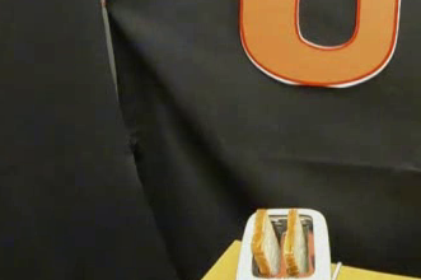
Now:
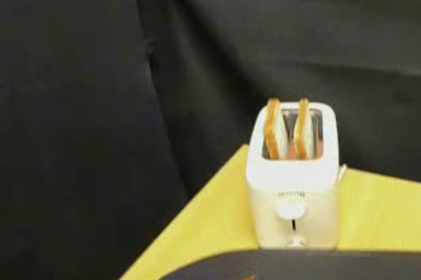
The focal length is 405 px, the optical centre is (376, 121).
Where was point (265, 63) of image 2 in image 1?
[252, 160]
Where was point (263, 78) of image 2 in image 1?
[251, 175]
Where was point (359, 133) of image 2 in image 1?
[352, 231]
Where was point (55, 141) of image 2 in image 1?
[42, 232]
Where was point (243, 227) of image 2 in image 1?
out of view
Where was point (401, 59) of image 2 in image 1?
[394, 153]
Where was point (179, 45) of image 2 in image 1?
[164, 134]
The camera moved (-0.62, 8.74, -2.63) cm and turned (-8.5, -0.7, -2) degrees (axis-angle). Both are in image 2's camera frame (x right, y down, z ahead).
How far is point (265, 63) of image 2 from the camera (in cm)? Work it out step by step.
Same point in image 1: (252, 160)
Lens distortion: too large to triangulate
Depth by eye: about 75.1 cm
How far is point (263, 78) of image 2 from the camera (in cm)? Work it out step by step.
Same point in image 1: (251, 175)
Lens distortion: too large to triangulate
Depth by eye: about 76.3 cm
